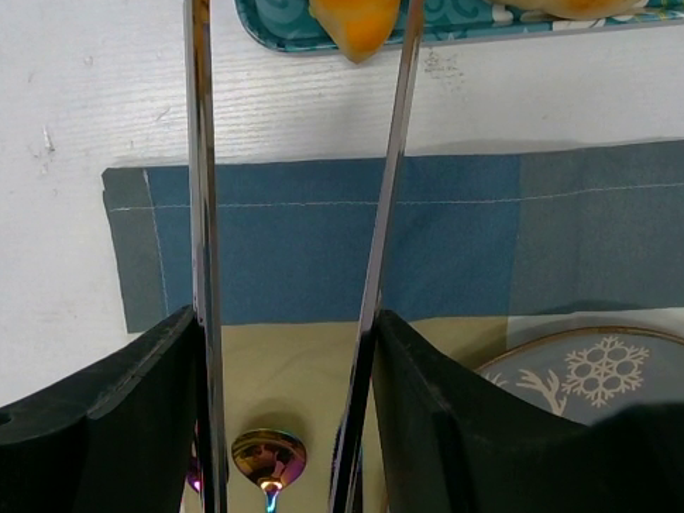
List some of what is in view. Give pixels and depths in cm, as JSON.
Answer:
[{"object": "bread-filled tray", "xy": [459, 10], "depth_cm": 25.0}]

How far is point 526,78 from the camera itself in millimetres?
260

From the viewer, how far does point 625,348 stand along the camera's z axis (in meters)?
0.275

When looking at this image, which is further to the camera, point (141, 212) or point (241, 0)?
point (141, 212)

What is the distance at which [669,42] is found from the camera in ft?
0.848

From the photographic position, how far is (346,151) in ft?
0.871

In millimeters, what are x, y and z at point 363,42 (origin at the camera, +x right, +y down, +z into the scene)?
(9, -87, 226)

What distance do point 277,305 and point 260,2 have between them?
0.471 feet

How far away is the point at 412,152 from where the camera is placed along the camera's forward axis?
0.266m

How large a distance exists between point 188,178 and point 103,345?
0.102m

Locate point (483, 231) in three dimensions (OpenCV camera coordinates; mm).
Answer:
(68, -12, 269)

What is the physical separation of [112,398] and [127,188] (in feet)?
0.656

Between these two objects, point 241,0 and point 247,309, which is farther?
point 247,309

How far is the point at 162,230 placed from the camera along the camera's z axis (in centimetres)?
26.9

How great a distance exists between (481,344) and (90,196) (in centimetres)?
20.9

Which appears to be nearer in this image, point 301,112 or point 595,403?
point 301,112

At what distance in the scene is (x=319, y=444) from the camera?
29.8 cm

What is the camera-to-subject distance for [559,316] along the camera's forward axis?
28.0 centimetres
